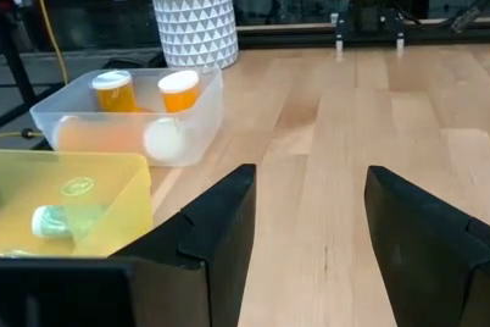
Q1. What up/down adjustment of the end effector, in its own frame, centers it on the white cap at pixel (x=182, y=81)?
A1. Down by 6.2 centimetres.

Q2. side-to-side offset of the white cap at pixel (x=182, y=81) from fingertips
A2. Left by 12.0 centimetres.

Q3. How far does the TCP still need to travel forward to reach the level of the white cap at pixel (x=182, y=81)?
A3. 34.2 centimetres.

